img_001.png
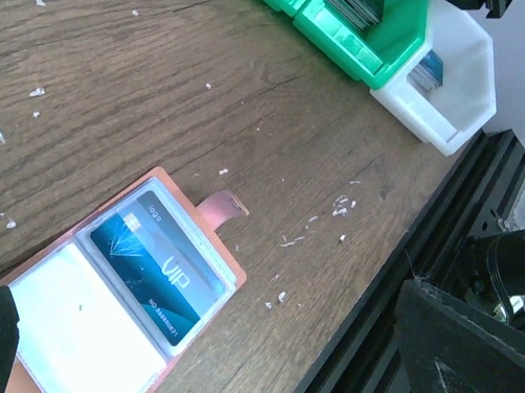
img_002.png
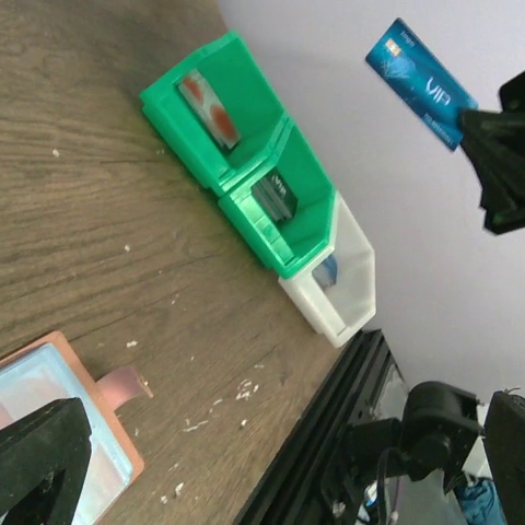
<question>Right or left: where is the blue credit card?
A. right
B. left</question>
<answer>A.</answer>
